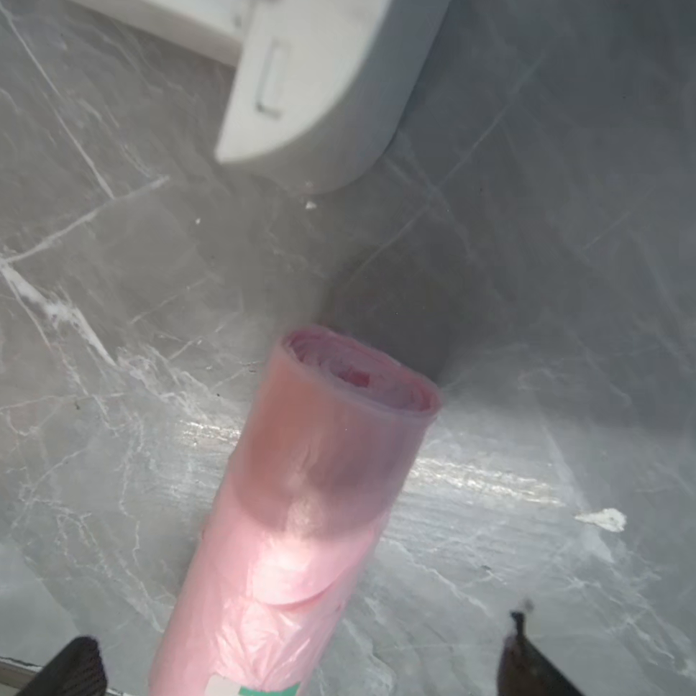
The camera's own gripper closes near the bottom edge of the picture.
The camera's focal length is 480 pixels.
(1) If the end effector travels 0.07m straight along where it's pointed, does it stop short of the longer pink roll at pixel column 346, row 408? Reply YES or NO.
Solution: NO.
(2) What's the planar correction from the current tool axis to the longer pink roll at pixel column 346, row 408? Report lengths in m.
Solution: 0.010m right / 0.035m up.
